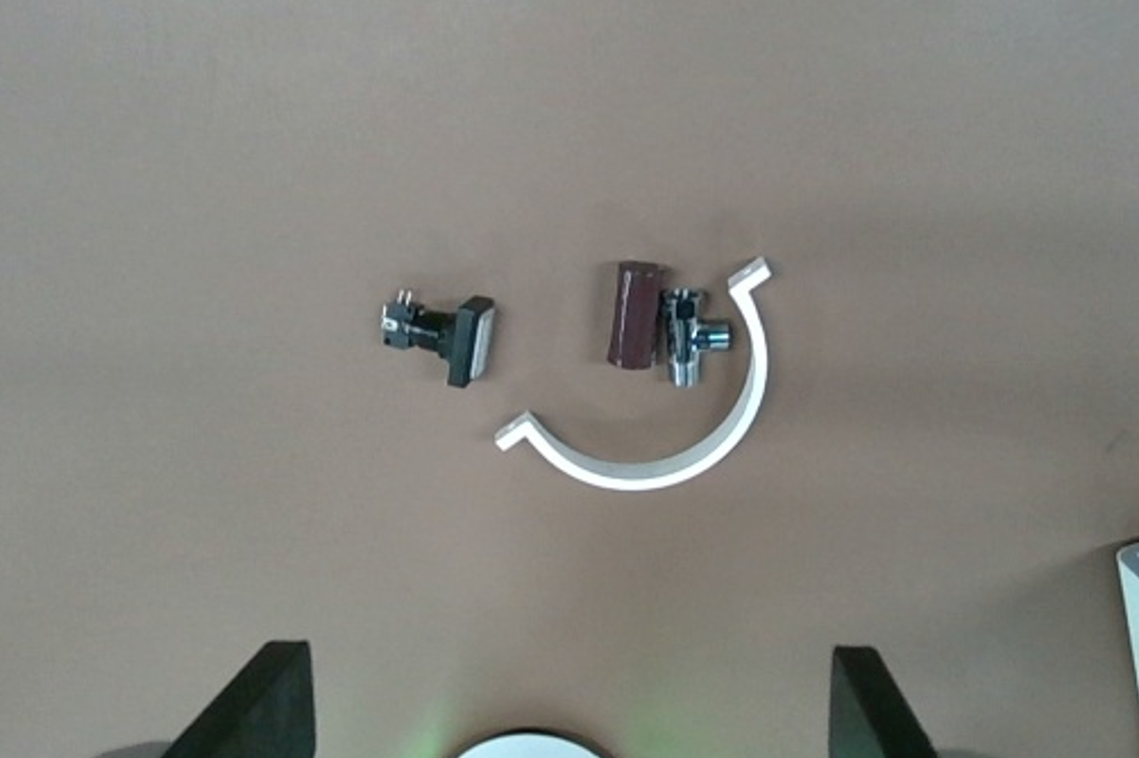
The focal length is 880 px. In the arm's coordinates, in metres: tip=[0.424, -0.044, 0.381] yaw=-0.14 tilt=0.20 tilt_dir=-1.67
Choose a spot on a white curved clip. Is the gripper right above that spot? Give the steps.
White curved clip: pixel (668, 470)
Spot straight below the gripper: (602, 280)
Error right in the picture ≈ 0.038 m
Error up in the picture ≈ -0.121 m
Picture right, in the arm's axes = (cos(yaw), sin(yaw)) = (cos(-0.14), sin(-0.14)) = (0.990, -0.140)
Picture up, in the arm's axes = (-sin(yaw), cos(yaw)) = (0.140, 0.990)
Move = error right × picture right + error up × picture up = 0.038 × (0.990, -0.140) + (-0.121) × (0.140, 0.990) = (0.021, -0.125) m
New position = tip + move = (0.424, -0.044) + (0.021, -0.125) = (0.445, -0.169) m
Length of the move = √(0.021² + (-0.125)²) = 0.127 m
Lined up (within 0.02 m)? 0.127 ≥ 0.02, so no
